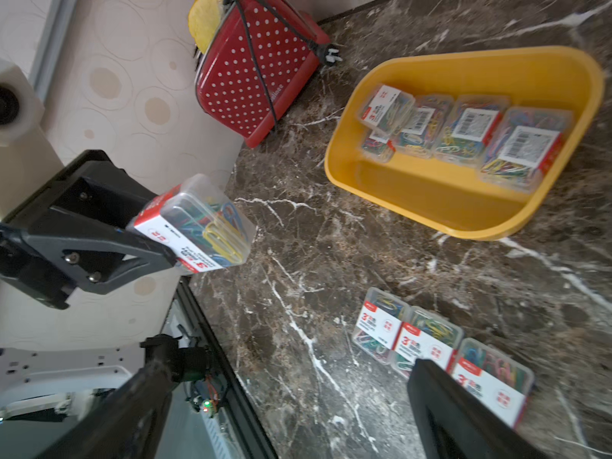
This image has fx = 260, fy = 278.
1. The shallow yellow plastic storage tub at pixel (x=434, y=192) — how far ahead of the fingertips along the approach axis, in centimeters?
about 23.5 centimeters
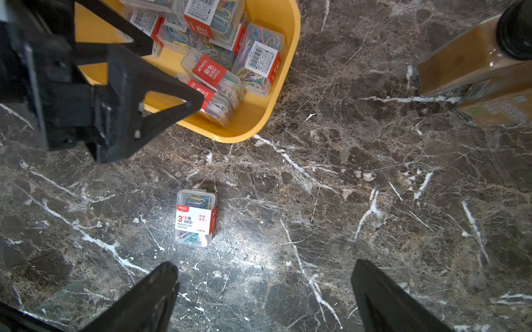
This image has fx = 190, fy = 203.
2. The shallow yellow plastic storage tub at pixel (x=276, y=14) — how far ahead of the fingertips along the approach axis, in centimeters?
about 20.4 centimeters
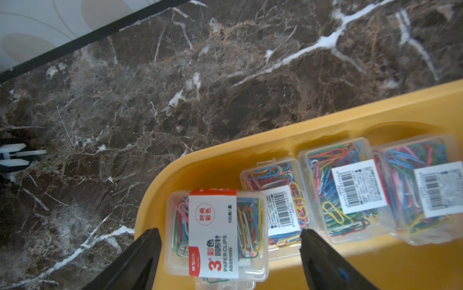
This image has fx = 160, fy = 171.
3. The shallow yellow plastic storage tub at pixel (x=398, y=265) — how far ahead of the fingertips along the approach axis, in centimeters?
about 1.6 centimeters
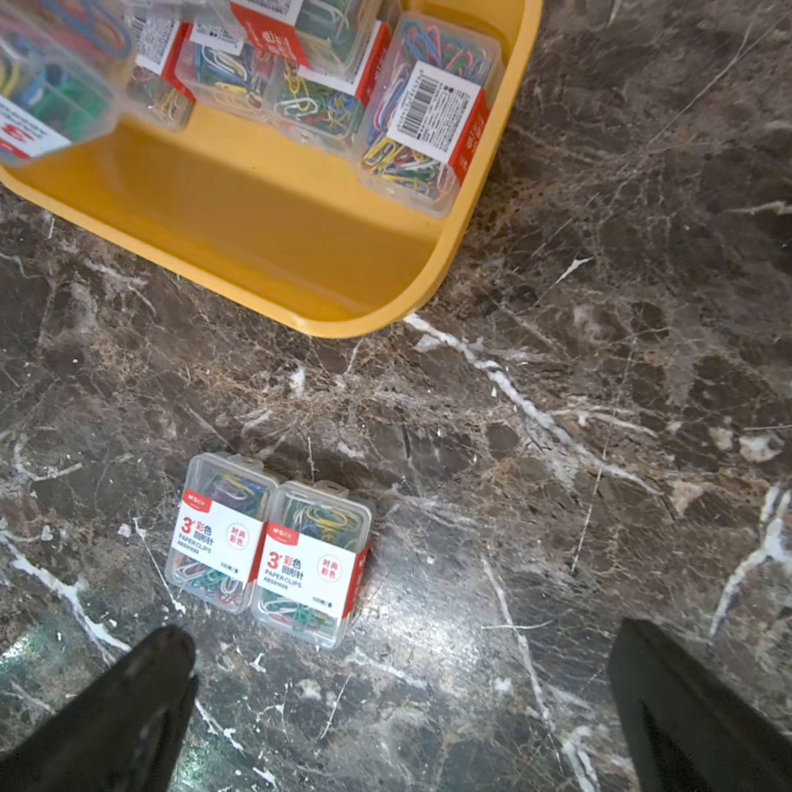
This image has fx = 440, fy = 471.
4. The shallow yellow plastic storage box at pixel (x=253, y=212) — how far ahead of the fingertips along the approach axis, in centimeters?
about 19.6 centimeters
